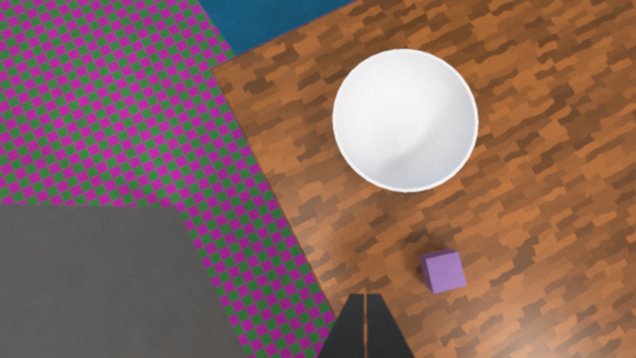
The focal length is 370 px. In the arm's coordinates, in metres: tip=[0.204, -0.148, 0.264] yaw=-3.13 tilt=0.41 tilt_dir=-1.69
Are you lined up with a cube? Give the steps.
Cube: at (443, 271)
Going straight down, the gripper lands at: (350, 240)
Offset right in the image ≈ 0.094 m
Offset up in the image ≈ -0.028 m
Image right, in the arm's axes = (cos(yaw), sin(yaw)) = (cos(-3.13), sin(-3.13)) = (-1.000, -0.012)
Image up, in the arm's axes = (-sin(yaw), cos(yaw)) = (0.012, -1.000)
Move = offset right × image right + offset up × image up = 0.094 × (-1.000, -0.012) + (-0.028) × (0.012, -1.000) = (-0.094, 0.027) m
Target = tip + move = (0.204, -0.148) + (-0.094, 0.027) = (0.110, -0.121) m
Distance to move = √((-0.094)² + 0.027²) = 0.098 m
Lined up (within 0.02 m)? 0.098 ≥ 0.02, so no
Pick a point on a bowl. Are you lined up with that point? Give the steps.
Bowl: at (405, 120)
Going straight down, the gripper lands at: (350, 240)
Offset right in the image ≈ 0.065 m
Offset up in the image ≈ 0.135 m
Image right, in the arm's axes = (cos(yaw), sin(yaw)) = (cos(-3.13), sin(-3.13)) = (-1.000, -0.012)
Image up, in the arm's axes = (-sin(yaw), cos(yaw)) = (0.012, -1.000)
Move = offset right × image right + offset up × image up = 0.065 × (-1.000, -0.012) + 0.135 × (0.012, -1.000) = (-0.063, -0.136) m
Target = tip + move = (0.204, -0.148) + (-0.063, -0.136) = (0.141, -0.284) m
Distance to move = √((-0.063)² + (-0.136)²) = 0.150 m
Lined up (within 0.02 m)? 0.150 ≥ 0.02, so no
